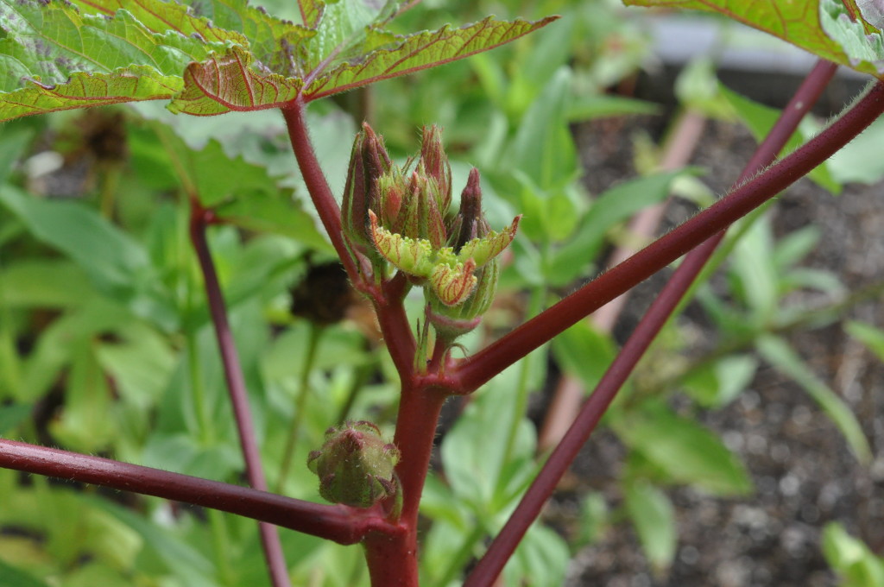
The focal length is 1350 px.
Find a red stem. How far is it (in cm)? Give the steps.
Pixel: (318, 183)
Edges: (289, 104), (355, 282)
Span in the image = √((355 − 289)² + (282 − 104)²) = 190 px
Physical span ≈ 3.9 cm
Distance = focal length × physical span / span in the image = 1350 × 3.9 / 190 = 27.7 cm
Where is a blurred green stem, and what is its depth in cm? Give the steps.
Pixel: (299, 403)
Edges: (280, 491), (318, 325)
Span in the image = √((318 − 280)² + (491 − 325)²) = 170 px
Physical span ≈ 5.7 cm
Distance = focal length × physical span / span in the image = 1350 × 5.7 / 170 = 45.3 cm
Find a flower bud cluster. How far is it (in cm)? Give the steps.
Pixel: (424, 229)
Edges: (356, 137), (485, 310)
Span in the image = √((485 − 356)² + (310 − 137)²) = 216 px
Physical span ≈ 4.2 cm
Distance = focal length × physical span / span in the image = 1350 × 4.2 / 216 = 26.2 cm
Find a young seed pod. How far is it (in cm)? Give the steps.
Pixel: (356, 465)
Edges: (324, 444), (396, 493)
Span in the image = √((396 − 324)² + (493 − 444)²) = 87 px
Physical span ≈ 1.7 cm
Distance = focal length × physical span / span in the image = 1350 × 1.7 / 87 = 26.4 cm
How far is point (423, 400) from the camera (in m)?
0.269
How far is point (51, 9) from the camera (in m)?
0.258
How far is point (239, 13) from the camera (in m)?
0.285
